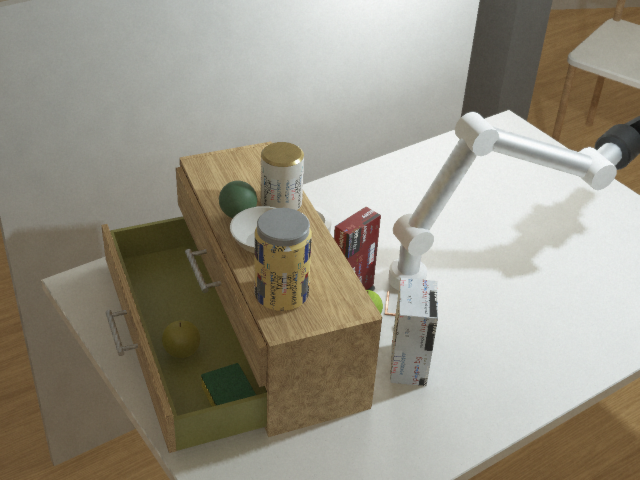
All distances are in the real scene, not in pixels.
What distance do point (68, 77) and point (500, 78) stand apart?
1533mm

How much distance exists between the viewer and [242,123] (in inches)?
83.52

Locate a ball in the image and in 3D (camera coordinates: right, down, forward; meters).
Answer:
(237, 198), at (-0.140, -0.070, 1.595)

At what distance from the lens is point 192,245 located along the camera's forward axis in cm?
188.9

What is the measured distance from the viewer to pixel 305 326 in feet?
4.726

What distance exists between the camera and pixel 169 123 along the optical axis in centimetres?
200.2

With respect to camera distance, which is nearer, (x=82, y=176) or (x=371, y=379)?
(x=371, y=379)

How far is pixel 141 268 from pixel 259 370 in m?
0.479

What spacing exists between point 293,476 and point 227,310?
29.7 cm

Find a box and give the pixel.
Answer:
(360, 243)

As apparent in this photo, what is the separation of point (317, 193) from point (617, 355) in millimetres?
721

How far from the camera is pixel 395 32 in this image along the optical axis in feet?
7.360

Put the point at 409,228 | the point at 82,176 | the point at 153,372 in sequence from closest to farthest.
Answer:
the point at 153,372
the point at 409,228
the point at 82,176

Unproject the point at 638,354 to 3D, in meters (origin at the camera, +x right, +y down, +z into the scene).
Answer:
(0.584, 0.210, 1.722)

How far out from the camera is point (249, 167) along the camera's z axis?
5.786 feet

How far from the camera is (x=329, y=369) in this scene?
1.488m

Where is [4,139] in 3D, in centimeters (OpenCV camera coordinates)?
(-60.3, -19.2, 179.5)

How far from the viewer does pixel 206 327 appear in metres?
1.710

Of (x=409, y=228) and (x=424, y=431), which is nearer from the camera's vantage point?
(x=424, y=431)
